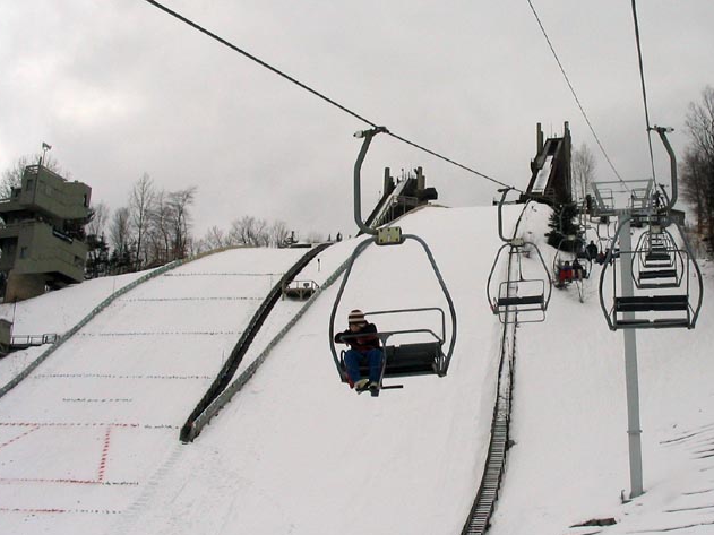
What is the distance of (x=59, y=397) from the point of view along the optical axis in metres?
27.2

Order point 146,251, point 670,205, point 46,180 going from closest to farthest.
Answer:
point 670,205
point 46,180
point 146,251

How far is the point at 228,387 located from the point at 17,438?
24.4 feet

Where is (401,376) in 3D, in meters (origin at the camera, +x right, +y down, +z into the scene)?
(0.57, 1.39, 8.75)

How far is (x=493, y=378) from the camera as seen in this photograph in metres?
24.3

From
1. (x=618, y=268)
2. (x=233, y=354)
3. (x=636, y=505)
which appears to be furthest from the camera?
(x=618, y=268)

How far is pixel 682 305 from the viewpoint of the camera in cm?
979

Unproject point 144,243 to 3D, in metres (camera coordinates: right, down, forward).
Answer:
(-22.89, -2.55, 74.68)

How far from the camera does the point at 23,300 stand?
44984 mm

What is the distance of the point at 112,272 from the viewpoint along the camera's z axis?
228 ft

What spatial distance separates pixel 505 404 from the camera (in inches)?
884

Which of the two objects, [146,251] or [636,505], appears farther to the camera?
[146,251]

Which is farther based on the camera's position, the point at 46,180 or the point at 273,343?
the point at 46,180

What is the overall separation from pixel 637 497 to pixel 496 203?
4500 centimetres

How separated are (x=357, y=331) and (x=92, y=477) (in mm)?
15749

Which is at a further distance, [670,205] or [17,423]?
[17,423]

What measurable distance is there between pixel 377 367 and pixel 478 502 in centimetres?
993

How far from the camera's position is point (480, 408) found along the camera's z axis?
2228 cm

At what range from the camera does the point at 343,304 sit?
33.3 metres

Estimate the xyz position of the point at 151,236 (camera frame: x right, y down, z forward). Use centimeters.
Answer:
(-2223, -329, 7491)

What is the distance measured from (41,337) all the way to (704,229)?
46054 mm

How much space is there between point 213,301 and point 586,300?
18489mm

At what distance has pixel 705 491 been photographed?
39.5 feet
